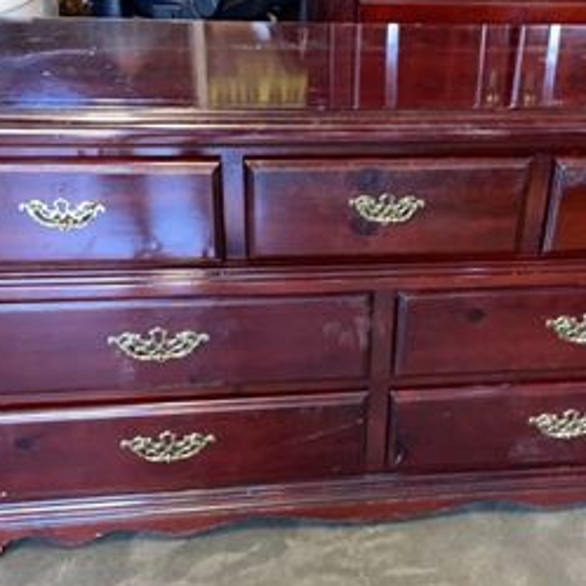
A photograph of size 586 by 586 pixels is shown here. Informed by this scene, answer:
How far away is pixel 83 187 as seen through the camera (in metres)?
1.45

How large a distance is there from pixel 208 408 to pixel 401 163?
0.53 metres

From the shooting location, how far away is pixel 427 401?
5.54 feet

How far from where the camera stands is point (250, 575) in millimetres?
1715

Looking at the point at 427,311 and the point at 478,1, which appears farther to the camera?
the point at 478,1

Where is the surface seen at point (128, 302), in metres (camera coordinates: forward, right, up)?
(1.54, -0.25, -0.02)

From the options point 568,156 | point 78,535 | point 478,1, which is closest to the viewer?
point 568,156

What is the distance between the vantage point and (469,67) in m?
1.61

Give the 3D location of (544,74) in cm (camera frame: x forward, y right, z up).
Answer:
(159, 41, 35)

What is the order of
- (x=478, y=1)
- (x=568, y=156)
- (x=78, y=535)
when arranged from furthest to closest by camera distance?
(x=478, y=1) → (x=78, y=535) → (x=568, y=156)

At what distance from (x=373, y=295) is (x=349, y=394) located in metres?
0.20

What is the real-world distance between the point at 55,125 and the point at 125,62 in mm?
266

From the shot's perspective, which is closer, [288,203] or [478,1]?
[288,203]

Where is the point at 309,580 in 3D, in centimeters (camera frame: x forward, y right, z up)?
(170, 3, -51)

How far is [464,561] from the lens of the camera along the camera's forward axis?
5.71ft

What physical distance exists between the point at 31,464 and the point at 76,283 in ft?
1.20

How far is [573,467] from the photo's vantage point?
1.80 metres

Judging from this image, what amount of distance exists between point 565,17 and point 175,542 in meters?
1.41

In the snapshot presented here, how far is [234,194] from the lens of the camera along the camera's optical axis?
1.47m

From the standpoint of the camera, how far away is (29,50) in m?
1.66

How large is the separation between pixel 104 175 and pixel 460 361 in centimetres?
65

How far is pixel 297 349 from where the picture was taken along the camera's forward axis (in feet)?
5.28
